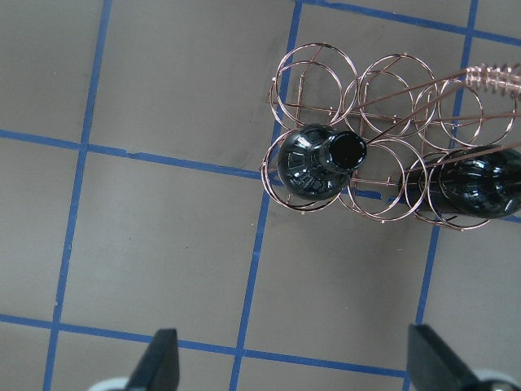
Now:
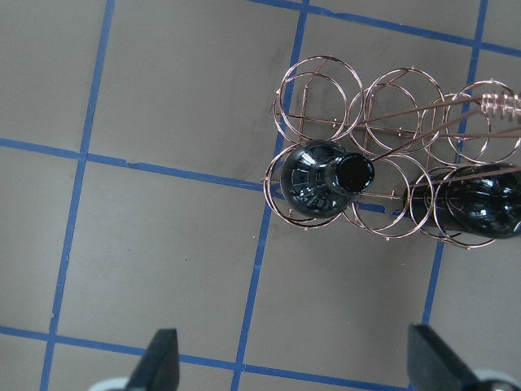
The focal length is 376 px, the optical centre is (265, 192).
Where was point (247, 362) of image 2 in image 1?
[247, 347]
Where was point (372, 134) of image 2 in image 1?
[367, 120]
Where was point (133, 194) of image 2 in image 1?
[133, 183]
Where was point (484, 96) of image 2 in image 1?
[468, 70]
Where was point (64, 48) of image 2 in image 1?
[64, 41]
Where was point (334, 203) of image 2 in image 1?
[329, 184]
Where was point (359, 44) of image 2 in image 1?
[354, 33]
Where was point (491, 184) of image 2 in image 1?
[482, 165]
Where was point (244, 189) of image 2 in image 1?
[243, 177]
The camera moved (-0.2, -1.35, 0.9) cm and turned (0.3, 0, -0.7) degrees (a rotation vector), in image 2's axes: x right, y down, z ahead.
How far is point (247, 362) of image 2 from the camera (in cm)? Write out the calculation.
Match in image 1: (247, 347)
Lens distortion: small
With the camera's turn undone = (247, 347) rotated by (-0.3, 0, 0.7) degrees = (245, 349)
Parallax in y = 349 - 362 = -13 px
Pixels from centre = 349 - 192 = 157 px
Depth = (focal length * move down - pixels from centre * move ahead) / parallax = (376 * (-1.35) - 157 * 0.9) / (-13) = (-507.6 - 141.3) / (-13) = -648.9 / (-13) = 49.9 cm
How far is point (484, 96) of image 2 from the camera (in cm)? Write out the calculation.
Match in image 1: (468, 70)
Lens distortion: small
With the camera's turn undone = (468, 70) rotated by (-0.3, 0, 0.7) degrees = (469, 75)
Parallax in y = 75 - 96 = -21 px
Pixels from centre = 75 - 192 = -117 px
Depth = (focal length * move down - pixels from centre * move ahead) / parallax = (376 * (-1.35) - (-117) * 0.9) / (-21) = (-507.6 - (-105.3)) / (-21) = -402.3 / (-21) = 19.2 cm
